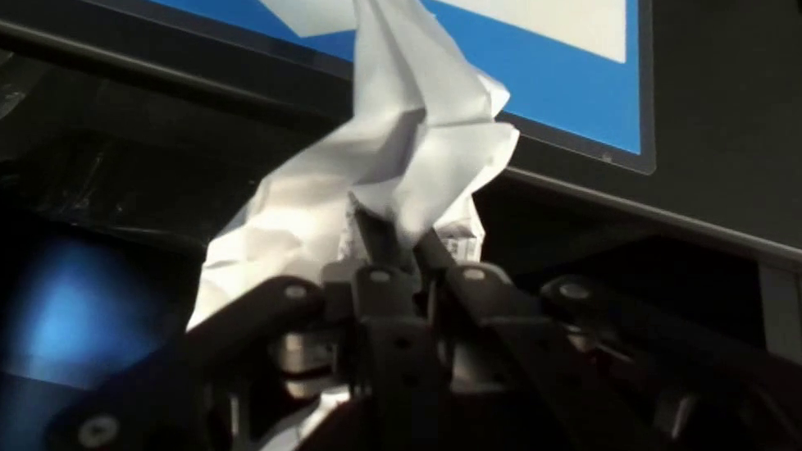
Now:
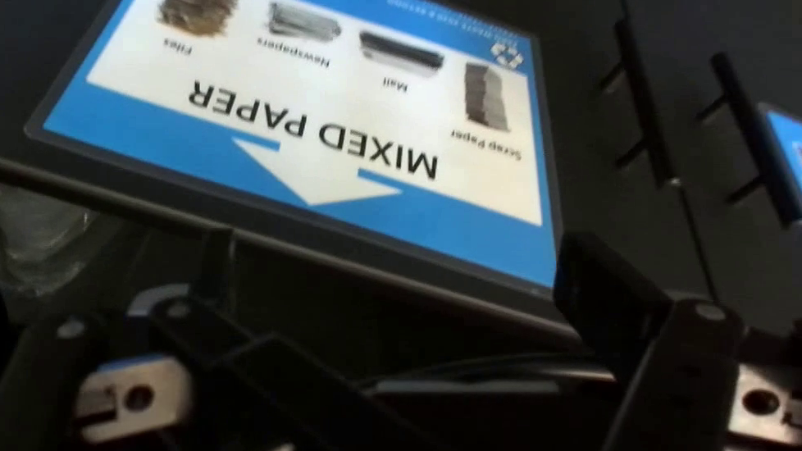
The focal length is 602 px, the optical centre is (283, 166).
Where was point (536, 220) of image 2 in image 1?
[619, 56]
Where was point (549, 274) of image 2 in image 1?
[631, 137]
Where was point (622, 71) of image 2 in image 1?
out of view
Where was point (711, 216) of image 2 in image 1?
out of view
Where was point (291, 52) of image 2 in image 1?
out of view
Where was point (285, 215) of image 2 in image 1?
[265, 54]
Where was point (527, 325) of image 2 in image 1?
[591, 203]
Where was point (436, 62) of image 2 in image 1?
out of view
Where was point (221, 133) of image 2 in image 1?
out of view
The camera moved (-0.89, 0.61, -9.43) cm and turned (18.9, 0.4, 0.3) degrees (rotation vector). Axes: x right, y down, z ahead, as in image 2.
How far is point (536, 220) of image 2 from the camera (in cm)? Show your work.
Match in image 1: (619, 56)
Lens distortion: small
Corrected for the turn = (619, 56) rotated by (-18.9, -0.4, -0.3) degrees = (612, 255)
Disparity in x = 612 − 536 = 76 px
Pixels from centre = 612 − 283 = 329 px
Depth = (focal length × move right − pixels from centre × move ahead) ÷ disparity = (602 × (-0.89) − 329 × (-9.43)) ÷ 76 = (-535.78 − (-3102.47)) ÷ 76 = 2566.69 ÷ 76 = 33.8 cm
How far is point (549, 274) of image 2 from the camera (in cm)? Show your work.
Match in image 1: (631, 137)
Lens distortion: small
Corrected for the turn = (631, 137) rotated by (-18.9, -0.4, -0.3) degrees = (639, 338)
Disparity in x = 639 − 549 = 90 px
Pixels from centre = 639 − 283 = 356 px
Depth = (focal length × move right − pixels from centre × move ahead) ÷ disparity = (602 × (-0.89) − 356 × (-9.43)) ÷ 90 = (-535.78 − (-3357.08)) ÷ 90 = 2821.3 ÷ 90 = 31.3 cm
